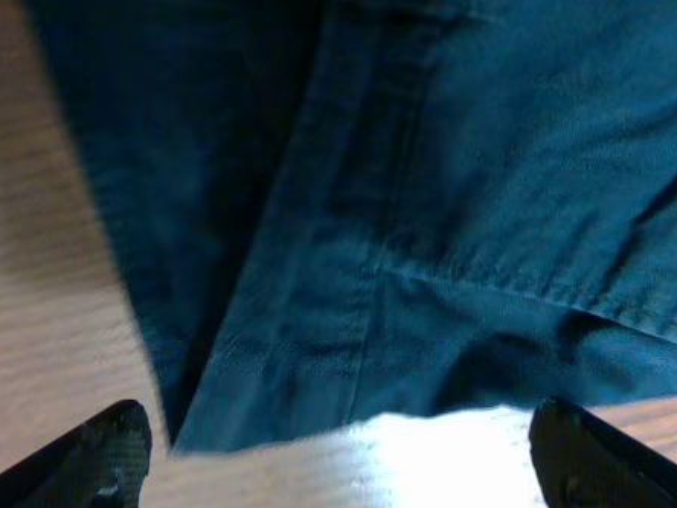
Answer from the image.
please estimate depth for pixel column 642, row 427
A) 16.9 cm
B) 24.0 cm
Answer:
A)
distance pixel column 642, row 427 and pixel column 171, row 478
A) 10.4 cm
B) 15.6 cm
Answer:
B)
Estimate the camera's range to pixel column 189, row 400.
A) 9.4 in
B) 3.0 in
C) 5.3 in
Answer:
C)
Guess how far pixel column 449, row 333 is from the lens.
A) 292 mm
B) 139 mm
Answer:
B)
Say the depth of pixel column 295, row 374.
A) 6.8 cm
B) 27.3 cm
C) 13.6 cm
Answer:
C)
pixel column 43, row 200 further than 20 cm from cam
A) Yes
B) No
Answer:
B)
